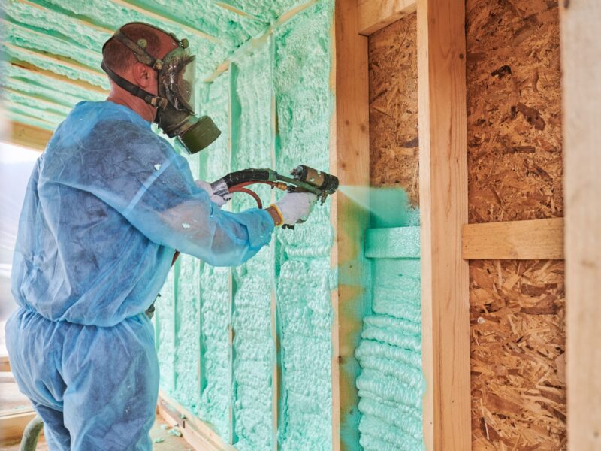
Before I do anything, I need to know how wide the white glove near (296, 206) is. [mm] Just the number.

111

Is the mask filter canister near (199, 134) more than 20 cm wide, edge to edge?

No.

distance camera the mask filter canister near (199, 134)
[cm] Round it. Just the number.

169

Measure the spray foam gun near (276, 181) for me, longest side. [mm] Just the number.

356

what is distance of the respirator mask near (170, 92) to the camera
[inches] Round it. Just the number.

62

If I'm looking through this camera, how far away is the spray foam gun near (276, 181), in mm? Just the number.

1657

